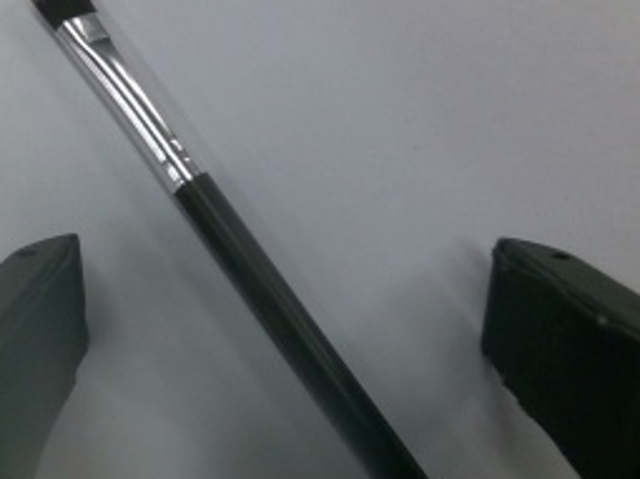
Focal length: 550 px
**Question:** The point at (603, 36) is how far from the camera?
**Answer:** 120 millimeters

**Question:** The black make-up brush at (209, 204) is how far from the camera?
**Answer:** 100 millimeters

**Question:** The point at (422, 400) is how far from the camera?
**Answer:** 105 millimeters

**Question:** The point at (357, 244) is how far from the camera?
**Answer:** 107 millimeters

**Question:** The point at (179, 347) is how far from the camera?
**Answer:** 100 millimeters

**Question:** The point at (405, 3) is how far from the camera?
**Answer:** 115 millimeters

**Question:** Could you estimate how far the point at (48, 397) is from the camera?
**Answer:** 70 millimeters

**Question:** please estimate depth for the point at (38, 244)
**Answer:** 80 millimeters

